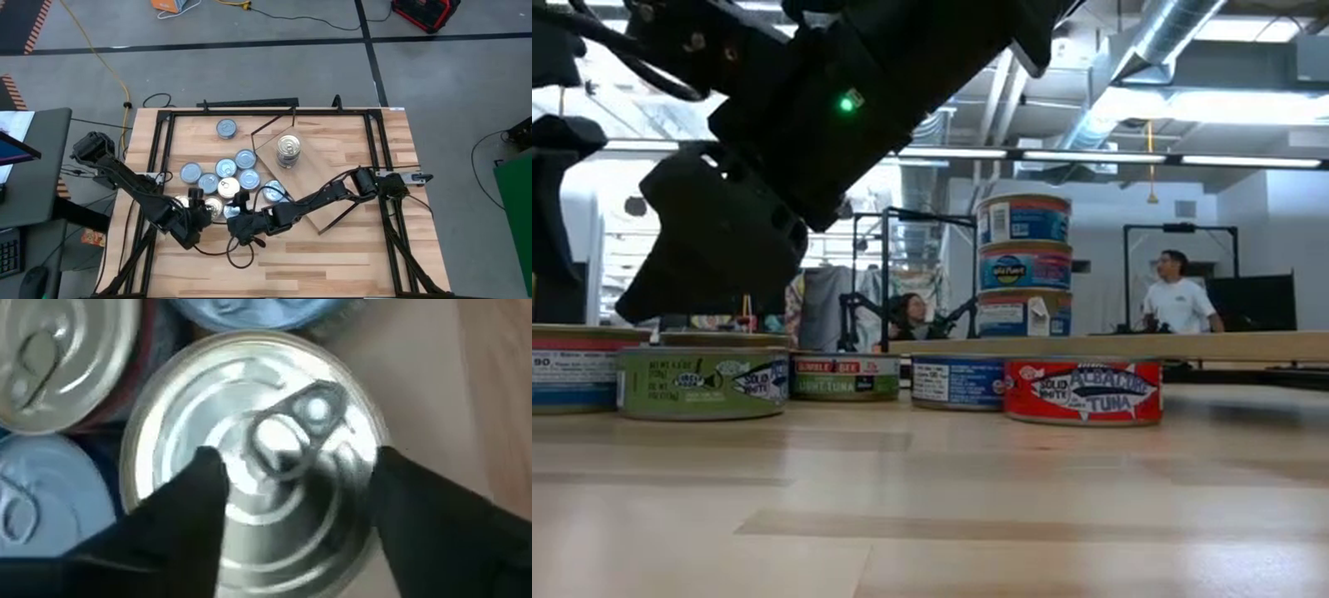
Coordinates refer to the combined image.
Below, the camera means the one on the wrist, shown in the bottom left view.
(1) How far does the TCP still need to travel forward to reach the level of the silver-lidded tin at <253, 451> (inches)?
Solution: 0.8 in
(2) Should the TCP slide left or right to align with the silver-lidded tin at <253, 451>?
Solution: left
